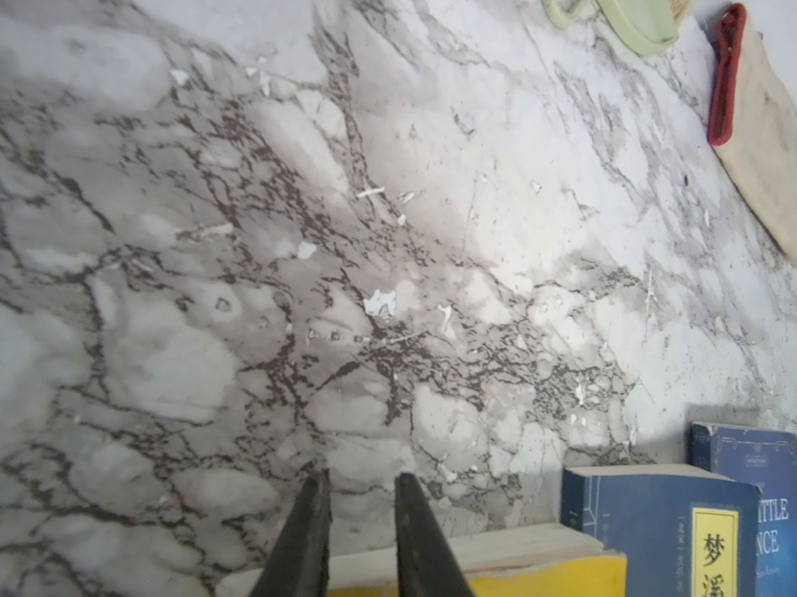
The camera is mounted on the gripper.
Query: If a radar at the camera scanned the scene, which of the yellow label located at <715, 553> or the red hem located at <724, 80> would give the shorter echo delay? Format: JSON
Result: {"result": "the yellow label"}
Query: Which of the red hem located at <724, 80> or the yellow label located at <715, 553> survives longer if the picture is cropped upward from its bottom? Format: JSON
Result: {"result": "the red hem"}
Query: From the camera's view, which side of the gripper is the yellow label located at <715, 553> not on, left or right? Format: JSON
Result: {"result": "left"}
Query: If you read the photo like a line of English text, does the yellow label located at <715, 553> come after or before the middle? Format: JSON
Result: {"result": "after"}
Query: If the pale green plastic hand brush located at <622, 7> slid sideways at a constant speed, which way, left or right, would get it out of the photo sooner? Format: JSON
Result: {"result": "right"}
